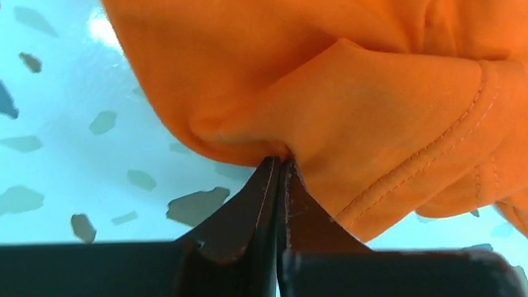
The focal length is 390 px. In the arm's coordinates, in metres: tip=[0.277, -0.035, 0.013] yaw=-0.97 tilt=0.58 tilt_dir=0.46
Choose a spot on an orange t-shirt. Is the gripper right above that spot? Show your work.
Orange t-shirt: pixel (393, 25)
Spot straight below the gripper: (280, 165)
Offset right in the picture ≈ 0.040 m
Offset up in the picture ≈ 0.054 m
Picture right, in the arm's axes = (cos(yaw), sin(yaw)) = (cos(-0.97), sin(-0.97)) = (0.565, -0.825)
Picture up, in the arm's axes = (-sin(yaw), cos(yaw)) = (0.825, 0.565)
Move = offset right × picture right + offset up × picture up = 0.040 × (0.565, -0.825) + 0.054 × (0.825, 0.565) = (0.067, -0.002) m
Goal = tip + move = (0.277, -0.035) + (0.067, -0.002) = (0.344, -0.037) m
Distance to move = √(0.067² + (-0.002)²) = 0.067 m
Lined up (within 0.02 m)? 0.067 ≥ 0.02, so no
